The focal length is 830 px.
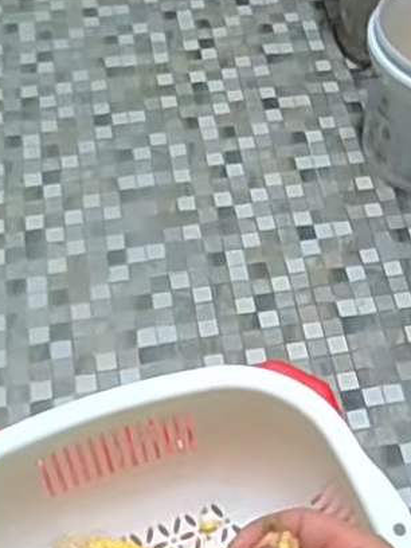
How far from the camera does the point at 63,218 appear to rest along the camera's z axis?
1.303 m

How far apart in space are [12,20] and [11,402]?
74.7 centimetres

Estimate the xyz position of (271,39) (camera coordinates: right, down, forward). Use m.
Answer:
(0.124, -0.434, 1.518)

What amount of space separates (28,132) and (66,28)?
0.251m

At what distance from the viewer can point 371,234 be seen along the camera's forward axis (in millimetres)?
1286

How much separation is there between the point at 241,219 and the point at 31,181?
13.22 inches

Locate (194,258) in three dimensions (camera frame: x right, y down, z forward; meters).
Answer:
(-0.015, -0.024, 1.264)

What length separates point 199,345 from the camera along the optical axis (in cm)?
118.0

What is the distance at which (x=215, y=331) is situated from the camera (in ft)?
3.917

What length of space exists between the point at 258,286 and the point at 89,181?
0.328 meters

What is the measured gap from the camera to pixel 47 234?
1287 mm

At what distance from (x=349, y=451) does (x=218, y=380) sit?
0.310ft

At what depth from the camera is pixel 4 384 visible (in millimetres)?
1151

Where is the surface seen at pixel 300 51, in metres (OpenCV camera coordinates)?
(0.175, -0.409, 1.504)

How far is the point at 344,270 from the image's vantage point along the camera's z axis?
4.064 feet

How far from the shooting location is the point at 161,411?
0.600m

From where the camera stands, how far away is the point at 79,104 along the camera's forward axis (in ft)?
4.679

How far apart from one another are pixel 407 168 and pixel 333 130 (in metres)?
0.161
